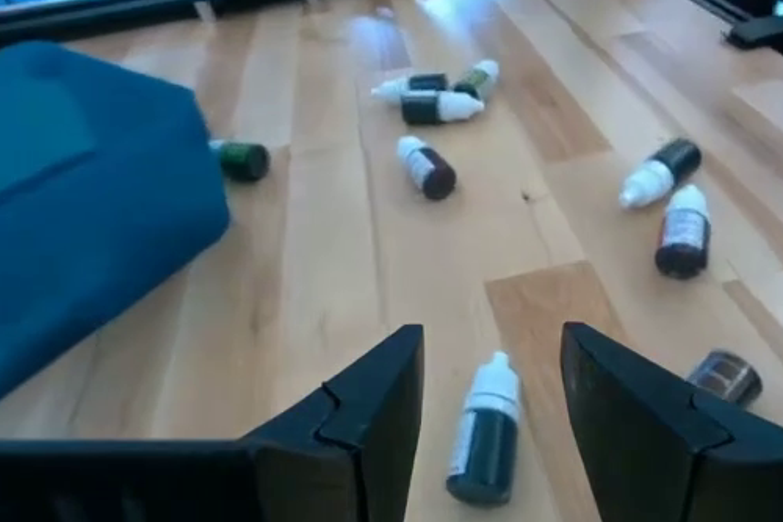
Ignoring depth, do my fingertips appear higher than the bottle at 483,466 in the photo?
Yes.
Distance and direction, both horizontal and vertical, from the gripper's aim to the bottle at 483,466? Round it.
Adjust 0 cm left and 5 cm down.
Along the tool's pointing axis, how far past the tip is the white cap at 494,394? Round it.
Roughly 4 cm.
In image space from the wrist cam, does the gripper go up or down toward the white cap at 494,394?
That's a move down.
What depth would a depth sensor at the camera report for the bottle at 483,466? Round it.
14 cm, roughly.
